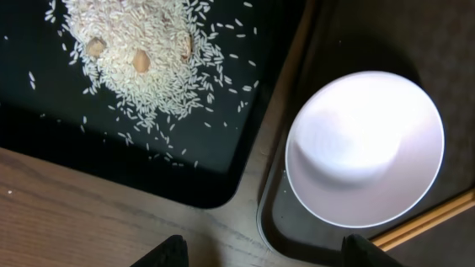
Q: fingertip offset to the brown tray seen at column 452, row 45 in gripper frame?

right 161 mm, up 53 mm and forward 175 mm

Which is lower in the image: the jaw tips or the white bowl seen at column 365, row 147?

the jaw tips

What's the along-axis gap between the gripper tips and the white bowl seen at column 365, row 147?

149 mm

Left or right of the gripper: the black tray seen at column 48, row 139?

left

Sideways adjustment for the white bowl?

right 91 mm

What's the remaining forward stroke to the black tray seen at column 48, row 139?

143 mm

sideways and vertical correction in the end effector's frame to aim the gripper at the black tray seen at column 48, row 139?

left 185 mm and down 21 mm

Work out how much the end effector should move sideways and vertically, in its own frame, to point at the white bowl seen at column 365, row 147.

right 91 mm and down 31 mm

